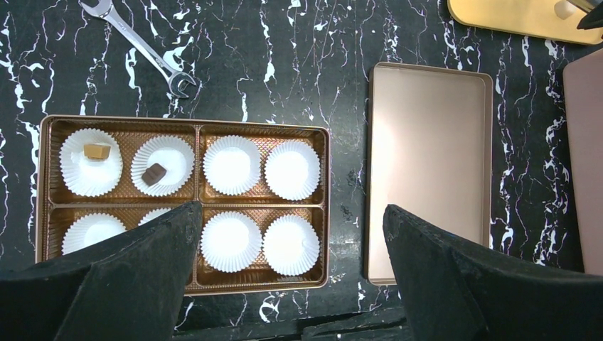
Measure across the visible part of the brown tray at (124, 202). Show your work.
Actual span ≈ 32.1 cm
Edges: (37, 202), (328, 211)
Span in pixels = √((328 - 37)² + (211 - 202)²) = 291 px
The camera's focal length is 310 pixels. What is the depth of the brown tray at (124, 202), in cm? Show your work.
Depth = focal length · actual span / span in pixels = 310 · 32.1 / 291 = 34.2 cm
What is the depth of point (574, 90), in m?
0.491
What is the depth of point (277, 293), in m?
0.422
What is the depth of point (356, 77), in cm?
44.8
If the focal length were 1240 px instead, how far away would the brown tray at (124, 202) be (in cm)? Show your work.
Depth = focal length · actual span / span in pixels = 1240 · 32.1 / 291 = 136.8 cm
